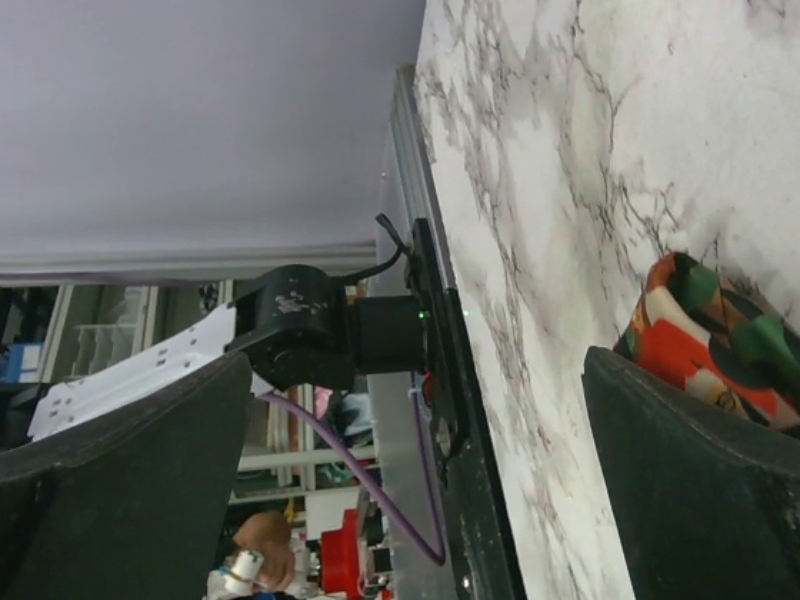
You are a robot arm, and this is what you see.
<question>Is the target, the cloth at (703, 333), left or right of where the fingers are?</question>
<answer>right</answer>
